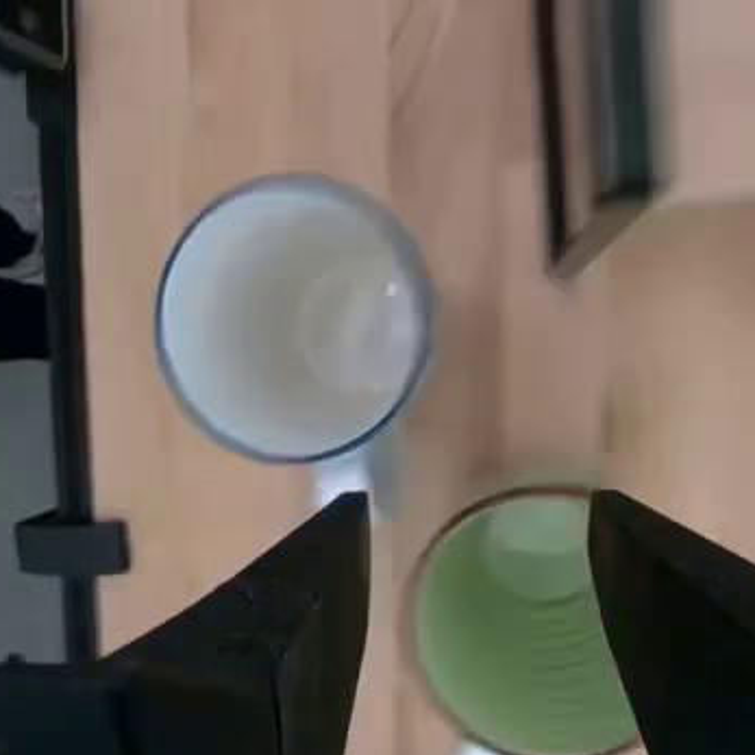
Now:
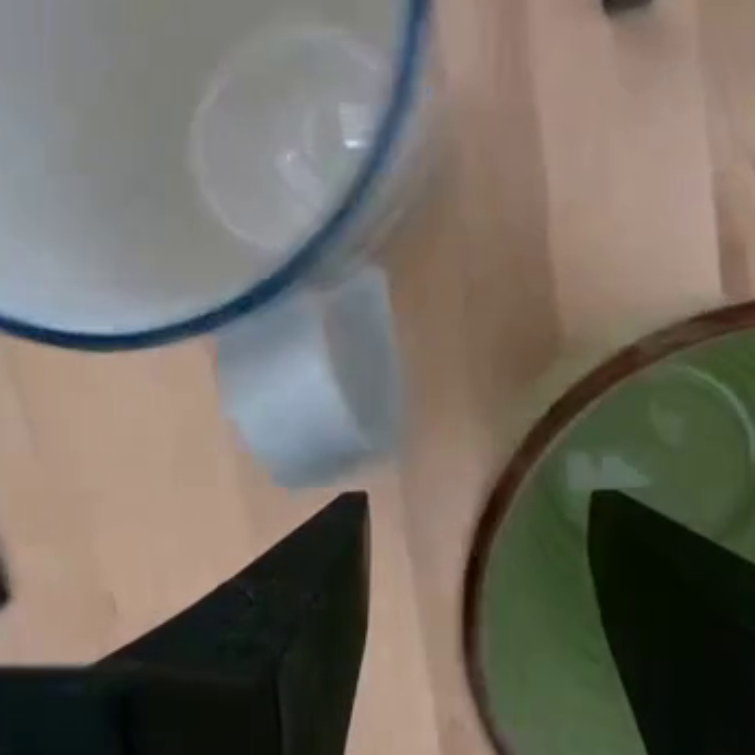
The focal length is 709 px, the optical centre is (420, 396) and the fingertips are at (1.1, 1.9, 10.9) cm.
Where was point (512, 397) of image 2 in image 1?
[466, 482]
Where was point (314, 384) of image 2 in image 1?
[358, 481]
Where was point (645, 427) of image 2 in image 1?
[535, 522]
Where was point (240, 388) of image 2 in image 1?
[325, 481]
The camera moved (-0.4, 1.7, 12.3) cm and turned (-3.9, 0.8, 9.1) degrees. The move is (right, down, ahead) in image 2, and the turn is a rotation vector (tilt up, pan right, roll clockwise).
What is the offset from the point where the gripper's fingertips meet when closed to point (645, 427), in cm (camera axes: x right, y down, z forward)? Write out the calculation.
Same point in image 1: (535, 522)
Lens distortion: small
With the camera's turn undone = (535, 522) rotated by (3.9, -0.8, -9.1) degrees = (538, 454)
Disparity in x = 538 − 645 = -107 px
Pixels from centre = 538 − 420 = 118 px
Depth = (focal length × move right − pixels from centre × move ahead) / disparity = (709 × (-0.4) − 118 × 12.3) / (-107) = (-283.6 − 1451.4) / (-107) = -1735 / (-107) = 16.2 cm
Right of the camera = (x − centre x) × depth / focal length = (645 − 420) × 16.2 / 709 = 5.1 cm
Down from the camera = (y − centre y) × depth / focal length = (427 − 396) × 16.2 / 709 = 0.7 cm
From the fingertips = (right, down, depth) − fingertips = (5.1, 0.7, 16.2) − (1.1, 1.9, 10.9) = (4.0, -1.2, 5.3) cm
Would the fingertips close on that exact spot? no
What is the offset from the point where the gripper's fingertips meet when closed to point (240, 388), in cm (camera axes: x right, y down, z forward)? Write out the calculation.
Same point in image 1: (325, 481)
Lens distortion: small
With the camera's turn undone = (325, 481) rotated by (3.9, -0.8, -9.1) degrees = (326, 447)
Disparity in x = 326 − 240 = 86 px
Pixels from centre = 326 − 420 = -94 px
Depth = (focal length × move right − pixels from centre × move ahead) / disparity = (709 × (-0.4) − (-94) × 12.3) / 86 = (-283.6 − (-1156.2)) / 86 = 872.6 / 86 = 10.1 cm
Right of the camera = (x − centre x) × depth / focal length = (240 − 420) × 10.1 / 709 = -2.6 cm
Down from the camera = (y − centre y) × depth / focal length = (388 − 396) × 10.1 / 709 = -0.1 cm
From the fingertips = (right, down, depth) − fingertips = (-2.6, -0.1, 10.1) − (1.1, 1.9, 10.9) = (-3.7, -2.0, -0.8) cm
Would the fingertips close on that exact spot? no
